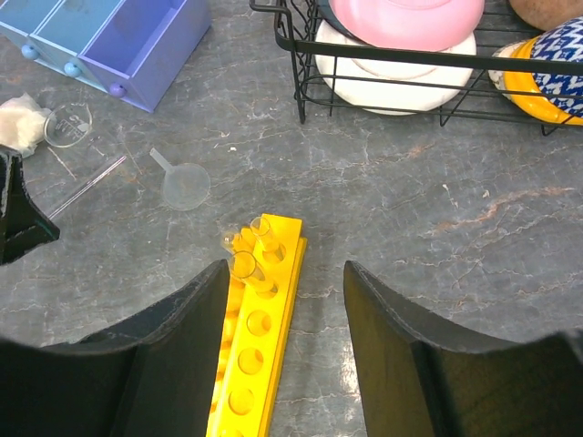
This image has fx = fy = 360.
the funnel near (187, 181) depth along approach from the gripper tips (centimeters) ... 25
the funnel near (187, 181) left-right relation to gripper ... left
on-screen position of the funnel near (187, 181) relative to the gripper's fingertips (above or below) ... above
